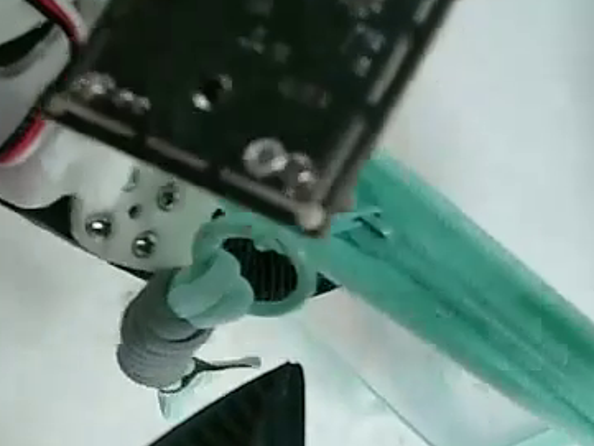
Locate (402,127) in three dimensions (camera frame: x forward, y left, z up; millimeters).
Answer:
(424, -60, 55)

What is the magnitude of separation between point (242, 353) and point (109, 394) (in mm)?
67

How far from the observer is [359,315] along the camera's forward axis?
38.6cm

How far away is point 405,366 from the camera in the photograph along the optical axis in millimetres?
393

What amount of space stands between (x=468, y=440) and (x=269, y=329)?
0.136m

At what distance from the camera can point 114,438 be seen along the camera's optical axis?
31.3cm

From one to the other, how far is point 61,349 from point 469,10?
0.316 meters

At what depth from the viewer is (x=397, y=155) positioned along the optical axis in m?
0.419

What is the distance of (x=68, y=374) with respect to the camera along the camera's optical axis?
30.8 cm

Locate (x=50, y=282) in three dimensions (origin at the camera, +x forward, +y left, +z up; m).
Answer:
(0.311, 0.101, -0.025)

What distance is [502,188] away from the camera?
1.478 feet

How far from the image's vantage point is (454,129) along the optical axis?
0.442m

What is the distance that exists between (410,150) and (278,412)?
0.321m

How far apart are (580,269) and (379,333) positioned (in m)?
0.162

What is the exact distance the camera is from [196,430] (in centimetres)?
11.0

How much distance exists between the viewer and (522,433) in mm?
420

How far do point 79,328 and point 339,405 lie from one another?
5.33 inches

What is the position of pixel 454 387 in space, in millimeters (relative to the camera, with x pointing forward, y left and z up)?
(406, -88, -92)
